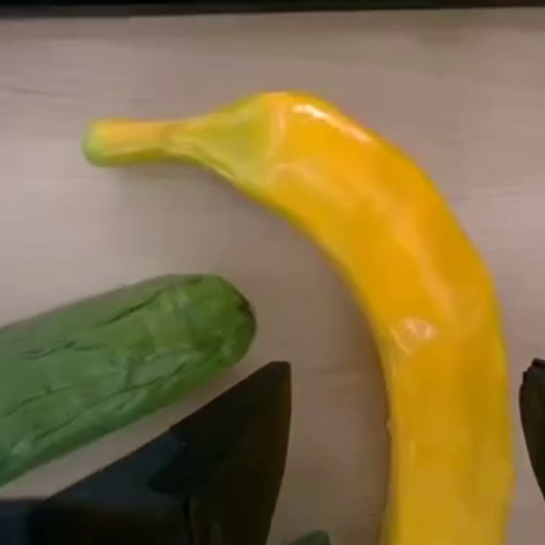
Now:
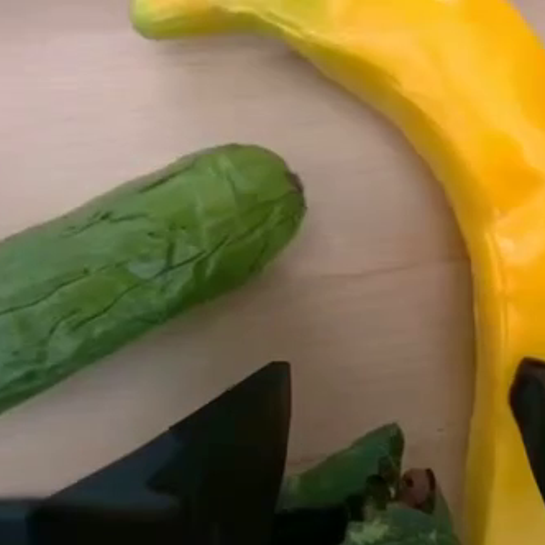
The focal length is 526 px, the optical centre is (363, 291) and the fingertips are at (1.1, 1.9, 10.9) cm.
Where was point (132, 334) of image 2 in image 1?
[88, 439]
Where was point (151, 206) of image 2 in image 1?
[113, 337]
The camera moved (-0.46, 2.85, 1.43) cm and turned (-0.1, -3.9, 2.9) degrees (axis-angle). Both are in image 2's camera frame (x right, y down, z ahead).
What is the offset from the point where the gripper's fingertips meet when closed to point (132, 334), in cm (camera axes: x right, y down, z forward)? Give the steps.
In image 1: (88, 439)
Lens distortion: small
With the camera's turn undone = (88, 439) rotated by (0.1, 3.9, -2.9) degrees = (140, 446)
Parallax in y = 446 - 334 = 112 px
Pixels from centre = 446 - 291 = 155 px
Depth = (focal length * move down - pixels from centre * move ahead) / parallax = (526 * 2.85 - 155 * 1.43) / 112 = (1499.1 - 221.65) / 112 = 1277.45 / 112 = 11.4 cm
Right of the camera = (x - centre x) * depth / focal length = (132 - 363) * 11.4 / 526 = -5.0 cm
Down from the camera = (y - centre y) * depth / focal length = (334 - 291) * 11.4 / 526 = 0.9 cm
Offset = (right, down, depth) - fingertips = (-5.0, 0.9, 11.4) - (1.1, 1.9, 10.9) = (-6.1, -1.0, 0.5) cm
Would the fingertips close on that exact spot? no
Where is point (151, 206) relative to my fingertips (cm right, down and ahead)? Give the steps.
In image 1: (113, 337)
Lens distortion: small
With the camera's turn undone = (113, 337) rotated by (0.1, 3.9, -2.9) degrees = (158, 346)
Parallax in y = 346 - 206 = 140 px
Pixels from centre = 346 - 291 = 55 px
Depth = (focal length * move down - pixels from centre * move ahead) / parallax = (526 * 2.85 - 55 * 1.43) / 140 = (1499.1 - 78.65) / 140 = 1420.45 / 140 = 10.1 cm
Right of the camera = (x - centre x) * depth / focal length = (151 - 363) * 10.1 / 526 = -4.1 cm
Down from the camera = (y - centre y) * depth / focal length = (206 - 291) * 10.1 / 526 = -1.6 cm
Offset = (right, down, depth) - fingertips = (-4.1, -1.6, 10.1) - (1.1, 1.9, 10.9) = (-5.2, -3.5, -0.8) cm
Would the fingertips close on that exact spot? no
